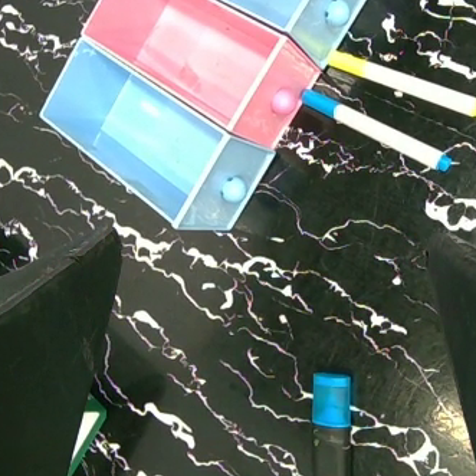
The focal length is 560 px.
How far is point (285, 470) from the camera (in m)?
0.40
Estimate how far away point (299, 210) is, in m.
0.43
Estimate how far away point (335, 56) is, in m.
0.43
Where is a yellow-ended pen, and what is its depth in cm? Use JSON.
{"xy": [399, 81], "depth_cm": 41.4}
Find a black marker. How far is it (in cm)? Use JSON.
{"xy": [331, 419], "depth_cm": 37.9}
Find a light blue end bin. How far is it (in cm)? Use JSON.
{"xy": [166, 171], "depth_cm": 47.8}
